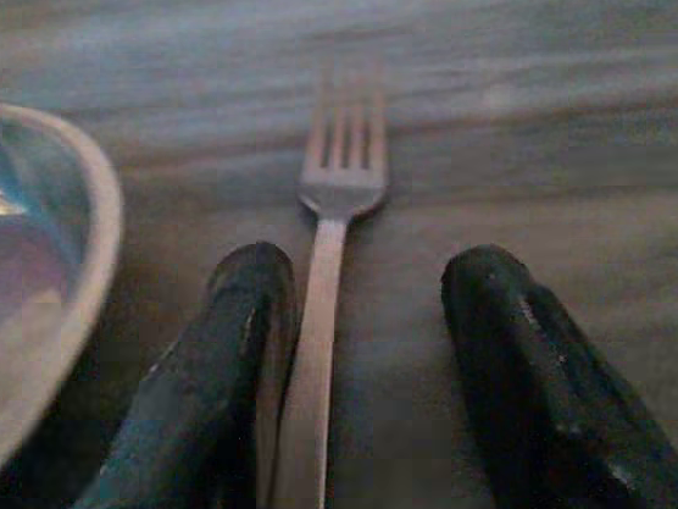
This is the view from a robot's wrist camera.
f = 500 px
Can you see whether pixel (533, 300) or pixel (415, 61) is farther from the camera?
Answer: Pixel (415, 61).
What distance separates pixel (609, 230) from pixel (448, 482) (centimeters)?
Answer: 7.4cm.
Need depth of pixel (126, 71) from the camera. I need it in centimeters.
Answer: 19.5cm.
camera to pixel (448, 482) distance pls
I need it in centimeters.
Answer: 8.2cm.
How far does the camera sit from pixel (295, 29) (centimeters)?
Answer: 20.7cm.
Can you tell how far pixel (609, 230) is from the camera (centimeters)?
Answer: 11.9cm.
